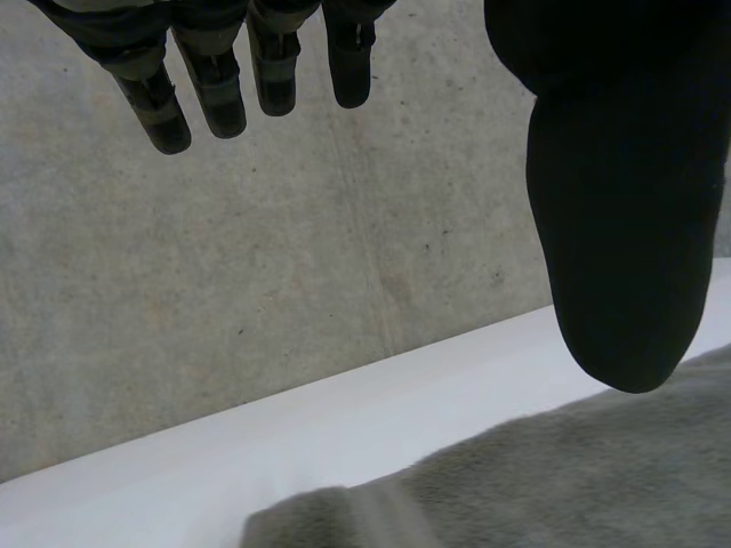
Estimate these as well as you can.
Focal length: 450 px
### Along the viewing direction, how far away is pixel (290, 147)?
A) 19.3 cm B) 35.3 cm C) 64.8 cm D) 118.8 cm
C

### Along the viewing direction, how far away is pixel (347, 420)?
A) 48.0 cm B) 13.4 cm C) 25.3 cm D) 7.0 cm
A

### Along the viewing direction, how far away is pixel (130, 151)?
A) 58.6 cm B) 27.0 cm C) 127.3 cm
A

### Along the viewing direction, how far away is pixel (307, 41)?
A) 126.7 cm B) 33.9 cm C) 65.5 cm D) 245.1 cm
C

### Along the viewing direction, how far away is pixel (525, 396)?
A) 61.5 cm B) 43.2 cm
B

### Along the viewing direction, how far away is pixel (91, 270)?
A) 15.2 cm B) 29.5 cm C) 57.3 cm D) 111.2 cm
C

